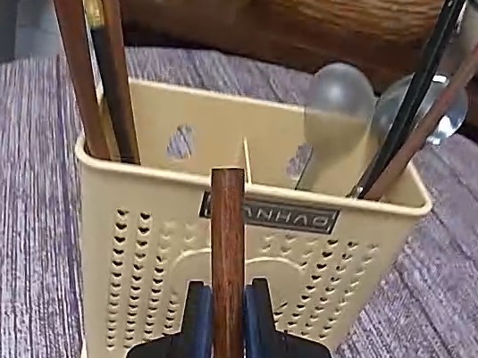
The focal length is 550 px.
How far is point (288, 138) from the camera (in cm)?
26.5
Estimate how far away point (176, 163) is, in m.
0.268
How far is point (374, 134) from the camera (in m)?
0.260
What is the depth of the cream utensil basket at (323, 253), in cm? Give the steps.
True size ≈ 13.3 cm
Edge pixels: (81, 234), (413, 226)
Apparent size = √((413 − 81)² + (234 − 226)²) = 332 px
Depth = focal length × true size ÷ apparent size = 550 × 13.3 ÷ 332 = 22.0 cm
